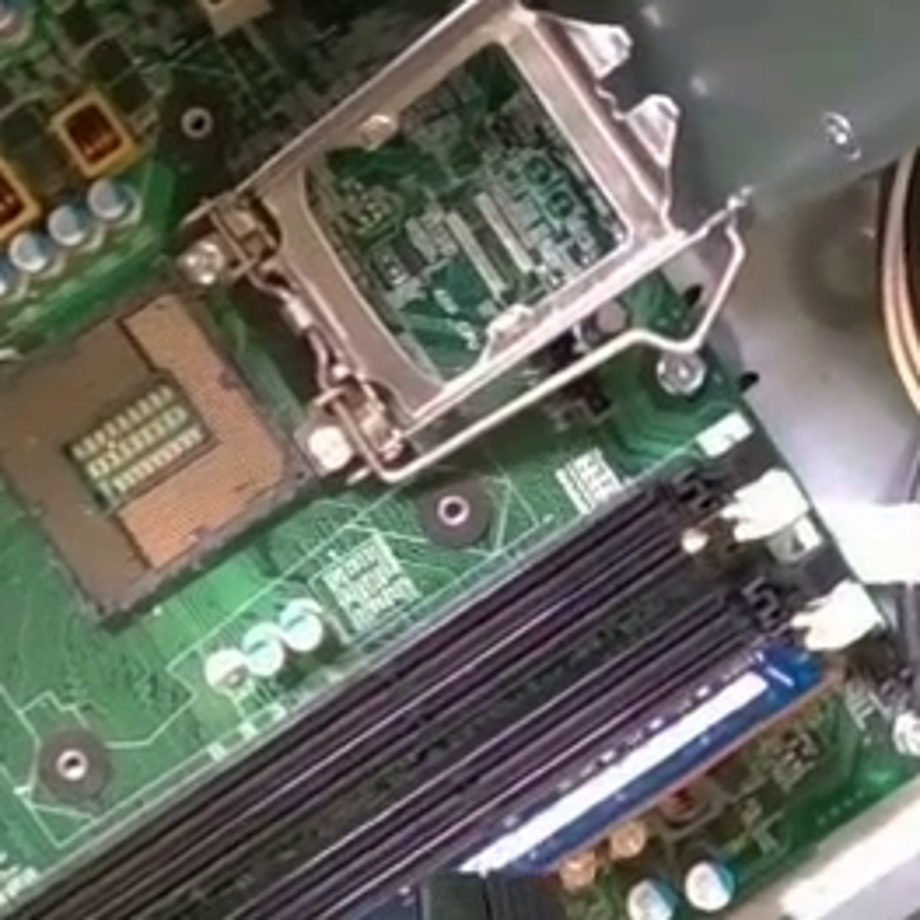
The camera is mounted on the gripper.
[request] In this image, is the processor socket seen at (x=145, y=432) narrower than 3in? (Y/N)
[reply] Y
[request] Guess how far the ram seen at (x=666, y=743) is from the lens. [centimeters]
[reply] 20.5cm
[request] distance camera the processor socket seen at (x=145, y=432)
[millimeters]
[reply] 223mm
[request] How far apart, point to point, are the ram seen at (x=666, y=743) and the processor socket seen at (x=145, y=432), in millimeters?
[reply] 95mm
